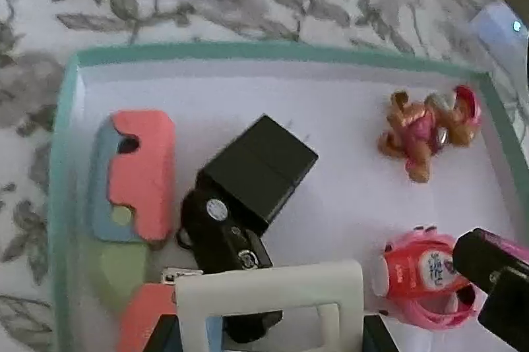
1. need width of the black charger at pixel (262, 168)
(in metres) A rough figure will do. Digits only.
0.04
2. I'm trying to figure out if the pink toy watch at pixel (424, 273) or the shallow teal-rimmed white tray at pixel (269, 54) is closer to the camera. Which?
pink toy watch
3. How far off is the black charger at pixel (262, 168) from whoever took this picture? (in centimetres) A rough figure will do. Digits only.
19
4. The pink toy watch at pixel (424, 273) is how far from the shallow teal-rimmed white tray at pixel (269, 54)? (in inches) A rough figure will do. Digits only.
6
